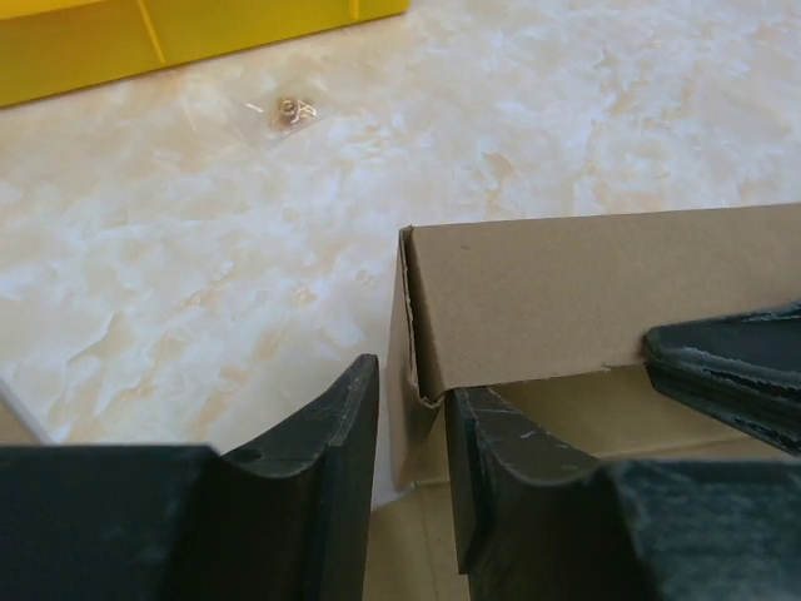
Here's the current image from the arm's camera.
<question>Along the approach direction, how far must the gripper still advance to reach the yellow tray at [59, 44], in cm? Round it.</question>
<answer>18 cm ahead.</answer>
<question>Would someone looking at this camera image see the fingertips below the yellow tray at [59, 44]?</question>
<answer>Yes.</answer>
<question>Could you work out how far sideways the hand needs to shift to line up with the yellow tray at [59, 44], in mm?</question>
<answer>Estimate: 180 mm left.</answer>
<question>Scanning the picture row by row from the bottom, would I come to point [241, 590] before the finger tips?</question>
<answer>Yes.</answer>
